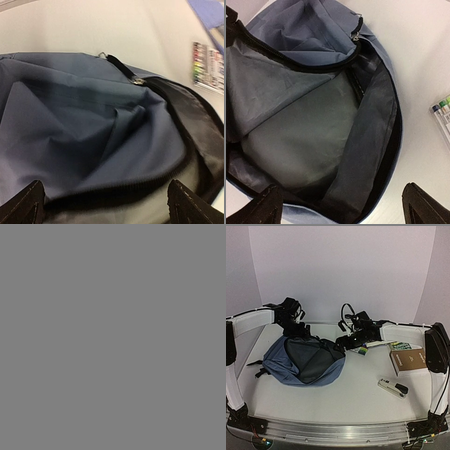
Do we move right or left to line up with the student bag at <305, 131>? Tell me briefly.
To grasp the student bag at <305, 131>, the jaws have to slide left.
